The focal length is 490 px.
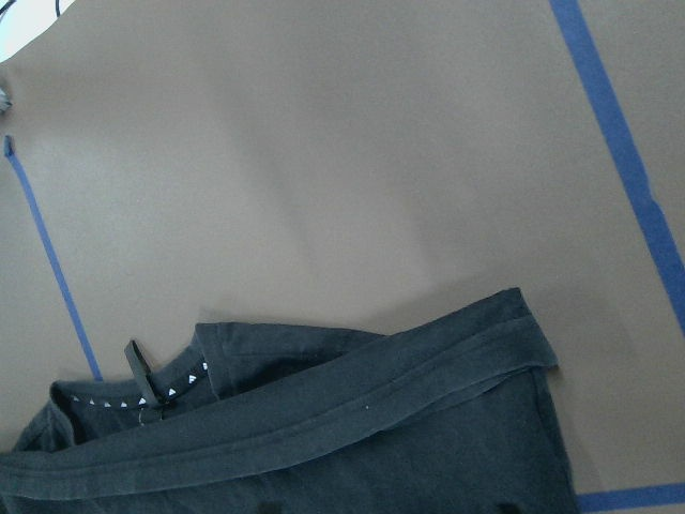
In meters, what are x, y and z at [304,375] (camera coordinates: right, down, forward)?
(-0.024, 0.073, 0.302)

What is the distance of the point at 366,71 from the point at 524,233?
4.64 inches

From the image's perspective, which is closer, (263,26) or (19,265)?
(263,26)

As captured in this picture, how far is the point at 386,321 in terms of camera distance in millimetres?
278

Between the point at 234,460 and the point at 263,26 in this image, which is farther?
the point at 234,460

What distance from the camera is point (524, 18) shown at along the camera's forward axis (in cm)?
22.6

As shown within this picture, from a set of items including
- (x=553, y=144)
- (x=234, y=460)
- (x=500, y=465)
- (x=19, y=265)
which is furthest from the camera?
(x=19, y=265)

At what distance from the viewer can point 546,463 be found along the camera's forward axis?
246 mm

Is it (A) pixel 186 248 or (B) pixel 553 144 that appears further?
(A) pixel 186 248

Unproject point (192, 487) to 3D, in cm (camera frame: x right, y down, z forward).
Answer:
(-11.0, 16.9, 35.9)

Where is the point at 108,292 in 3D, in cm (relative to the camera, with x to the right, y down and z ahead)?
(-18.1, 2.9, 38.2)

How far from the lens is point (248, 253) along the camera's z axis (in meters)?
0.315

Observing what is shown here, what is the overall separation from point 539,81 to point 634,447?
175 mm

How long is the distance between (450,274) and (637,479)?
0.128 m

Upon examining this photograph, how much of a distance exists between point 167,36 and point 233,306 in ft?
0.591

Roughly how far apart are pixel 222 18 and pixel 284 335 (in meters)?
0.196

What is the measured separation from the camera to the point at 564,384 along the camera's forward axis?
0.240 m

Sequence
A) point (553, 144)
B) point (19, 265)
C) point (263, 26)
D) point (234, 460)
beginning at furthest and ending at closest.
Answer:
1. point (19, 265)
2. point (234, 460)
3. point (263, 26)
4. point (553, 144)

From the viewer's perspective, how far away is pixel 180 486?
14.24 inches

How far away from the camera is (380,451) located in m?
0.285

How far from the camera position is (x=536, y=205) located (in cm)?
23.5

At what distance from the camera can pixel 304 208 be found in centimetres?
29.2

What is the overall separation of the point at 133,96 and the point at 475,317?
26.9 cm
